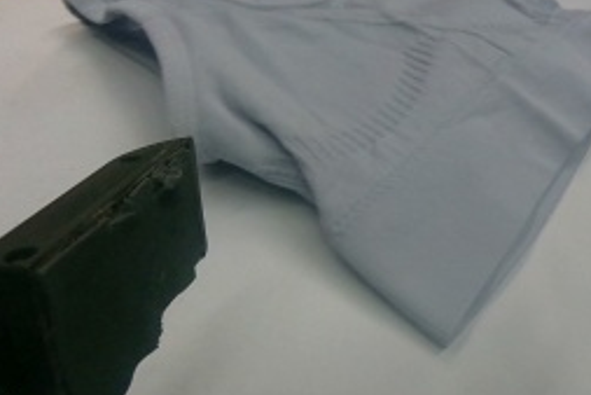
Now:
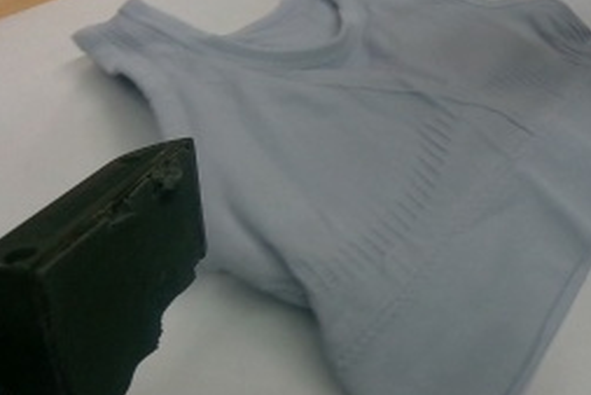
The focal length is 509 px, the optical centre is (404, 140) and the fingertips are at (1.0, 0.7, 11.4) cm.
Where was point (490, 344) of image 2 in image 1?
[483, 222]
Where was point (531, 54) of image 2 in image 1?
[504, 15]
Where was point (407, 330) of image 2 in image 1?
[401, 202]
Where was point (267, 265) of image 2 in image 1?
[261, 145]
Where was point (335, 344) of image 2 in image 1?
[330, 211]
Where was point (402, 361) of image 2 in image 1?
[398, 228]
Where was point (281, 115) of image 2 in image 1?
[271, 38]
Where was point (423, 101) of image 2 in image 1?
[406, 29]
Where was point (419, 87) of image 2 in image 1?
[402, 18]
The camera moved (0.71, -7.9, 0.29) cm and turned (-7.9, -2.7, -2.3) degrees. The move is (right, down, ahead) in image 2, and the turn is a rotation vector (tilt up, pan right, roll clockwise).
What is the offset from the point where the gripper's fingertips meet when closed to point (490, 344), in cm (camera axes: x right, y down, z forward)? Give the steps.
Same point in image 1: (483, 222)
Lens distortion: small
Corrected for the turn = (483, 222) rotated by (7.9, 2.7, 2.3) degrees = (505, 155)
Disparity in y = 155 - 344 = -189 px
Pixels from centre = 155 - 140 = 15 px
Depth = (focal length * move down - pixels from centre * move ahead) / disparity = (509 * (-7.9) - 15 * 0.29) / (-189) = (-4021.1 - 4.35) / (-189) = -4025.45 / (-189) = 21.3 cm
Right of the camera = (x - centre x) * depth / focal length = (490 - 404) * 21.3 / 509 = 3.6 cm
Down from the camera = (y - centre y) * depth / focal length = (344 - 140) * 21.3 / 509 = 8.5 cm
Offset = (right, down, depth) - fingertips = (3.6, 8.5, 21.3) - (1.0, 0.7, 11.4) = (2.6, 7.8, 9.9) cm
If I closed now, would that point be between the fingertips? no
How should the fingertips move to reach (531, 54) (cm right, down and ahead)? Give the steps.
Same point in image 1: (504, 15)
Lens distortion: small
Corrected for the turn = (504, 15) rotated by (7.9, 2.7, 2.3) degrees = (541, -59)
Disparity in y = -59 - 54 = -113 px
Pixels from centre = -59 - 140 = -199 px
Depth = (focal length * move down - pixels from centre * move ahead) / disparity = (509 * (-7.9) - (-199) * 0.29) / (-113) = (-4021.1 - (-57.71)) / (-113) = -3963.39 / (-113) = 35.1 cm
Right of the camera = (x - centre x) * depth / focal length = (531 - 404) * 35.1 / 509 = 8.8 cm
Down from the camera = (y - centre y) * depth / focal length = (54 - 140) * 35.1 / 509 = -5.9 cm
Offset = (right, down, depth) - fingertips = (8.8, -5.9, 35.1) - (1.0, 0.7, 11.4) = (7.8, -6.6, 23.7) cm
If I closed now, would that point be between the fingertips? no
